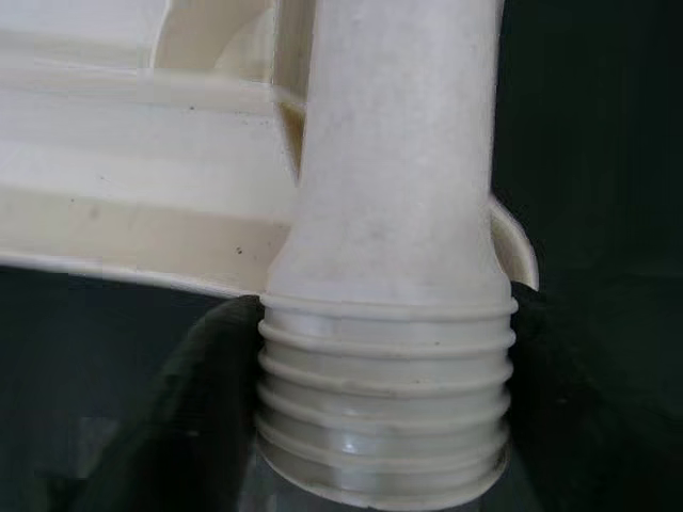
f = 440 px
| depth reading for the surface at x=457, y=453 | 0.071 metres. |
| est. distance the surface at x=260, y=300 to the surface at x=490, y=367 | 0.043 metres. |
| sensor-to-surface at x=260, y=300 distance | 0.083 metres. |
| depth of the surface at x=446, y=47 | 0.078 metres. |
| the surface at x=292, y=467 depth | 0.076 metres. |
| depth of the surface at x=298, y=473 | 0.075 metres. |
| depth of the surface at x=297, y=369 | 0.074 metres. |
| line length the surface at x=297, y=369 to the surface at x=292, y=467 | 0.018 metres. |
